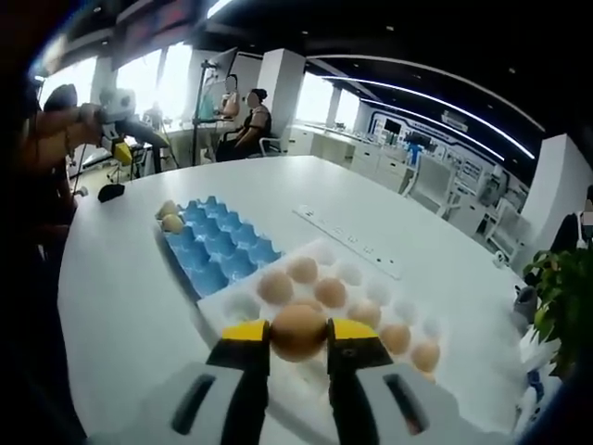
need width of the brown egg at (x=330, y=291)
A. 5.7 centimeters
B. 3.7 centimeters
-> B
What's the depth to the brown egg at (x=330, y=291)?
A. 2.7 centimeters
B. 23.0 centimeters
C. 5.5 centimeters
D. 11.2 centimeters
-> B
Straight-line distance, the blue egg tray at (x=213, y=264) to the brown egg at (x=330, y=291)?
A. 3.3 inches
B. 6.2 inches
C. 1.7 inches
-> B
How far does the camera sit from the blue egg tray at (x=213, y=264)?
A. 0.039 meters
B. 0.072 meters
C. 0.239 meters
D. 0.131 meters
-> C
